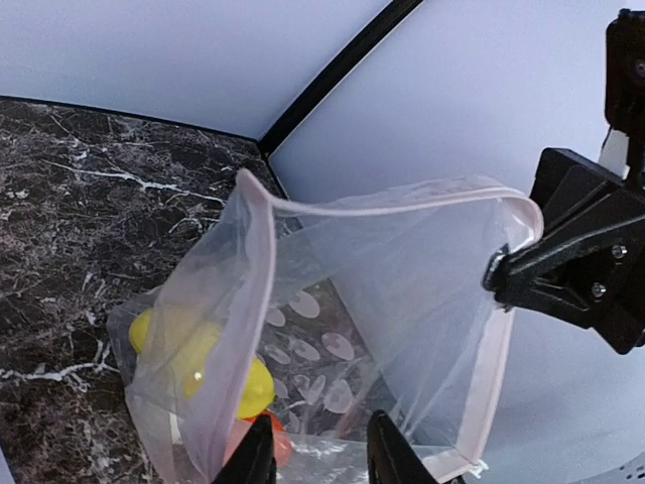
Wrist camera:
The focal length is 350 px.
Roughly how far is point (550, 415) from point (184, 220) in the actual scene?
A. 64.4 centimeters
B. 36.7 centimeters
A. 64.4 centimeters
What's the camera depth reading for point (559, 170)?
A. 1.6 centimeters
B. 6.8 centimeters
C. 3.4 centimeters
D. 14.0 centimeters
D. 14.0 centimeters
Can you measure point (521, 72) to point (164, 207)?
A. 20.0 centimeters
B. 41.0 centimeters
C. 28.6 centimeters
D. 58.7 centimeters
D. 58.7 centimeters
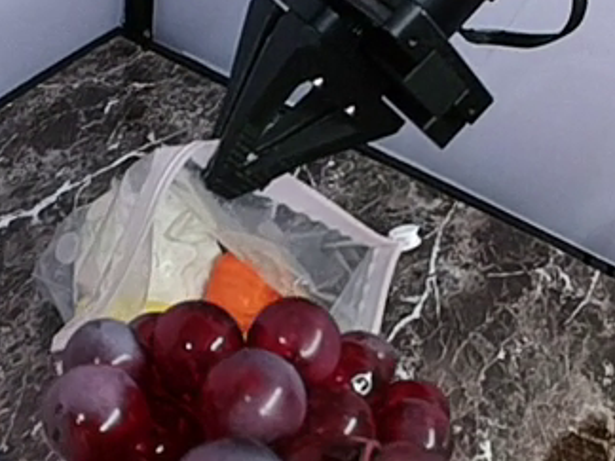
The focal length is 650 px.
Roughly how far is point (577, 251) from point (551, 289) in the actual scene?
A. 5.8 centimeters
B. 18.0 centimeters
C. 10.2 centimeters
C. 10.2 centimeters
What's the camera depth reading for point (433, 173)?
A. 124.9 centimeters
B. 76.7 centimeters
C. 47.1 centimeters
B. 76.7 centimeters
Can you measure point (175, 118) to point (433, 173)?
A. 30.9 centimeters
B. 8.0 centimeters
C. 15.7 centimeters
A. 30.9 centimeters
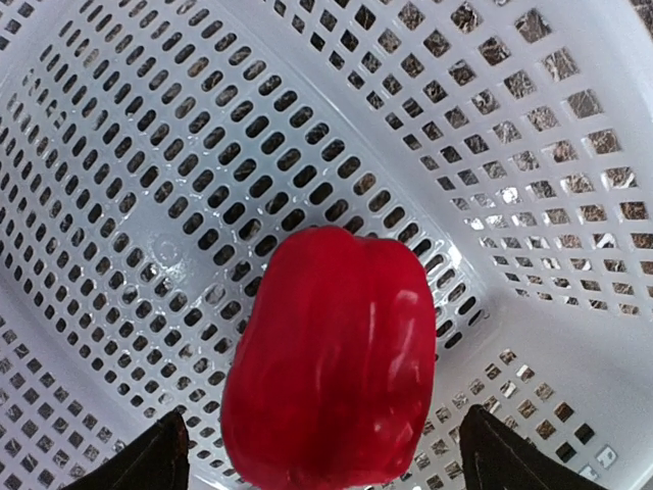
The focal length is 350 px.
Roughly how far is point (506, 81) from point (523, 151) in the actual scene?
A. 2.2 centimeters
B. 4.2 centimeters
A. 2.2 centimeters
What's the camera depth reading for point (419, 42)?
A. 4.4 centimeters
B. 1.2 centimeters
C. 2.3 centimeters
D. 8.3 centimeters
D. 8.3 centimeters
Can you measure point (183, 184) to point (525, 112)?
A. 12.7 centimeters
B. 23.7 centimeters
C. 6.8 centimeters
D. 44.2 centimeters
A. 12.7 centimeters
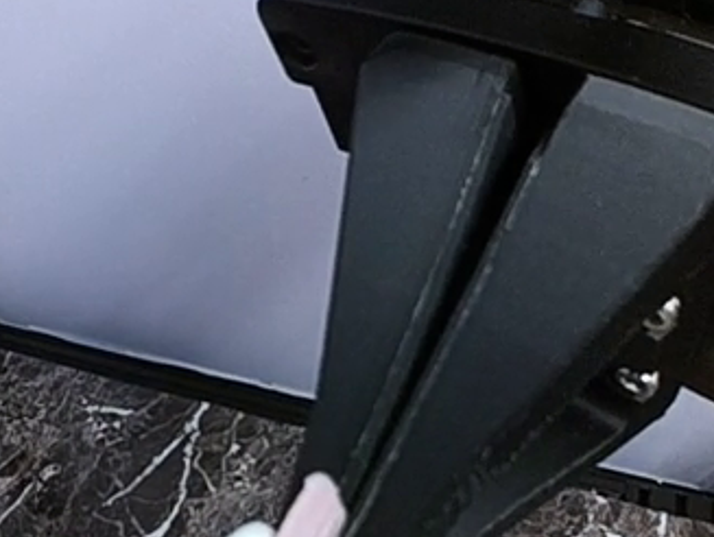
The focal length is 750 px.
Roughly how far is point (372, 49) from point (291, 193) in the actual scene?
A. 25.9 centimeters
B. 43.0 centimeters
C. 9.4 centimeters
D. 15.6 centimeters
B. 43.0 centimeters
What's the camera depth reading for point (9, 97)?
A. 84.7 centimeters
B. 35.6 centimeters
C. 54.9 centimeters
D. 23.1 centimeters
C. 54.9 centimeters
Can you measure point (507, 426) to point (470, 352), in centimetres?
0.9 centimeters
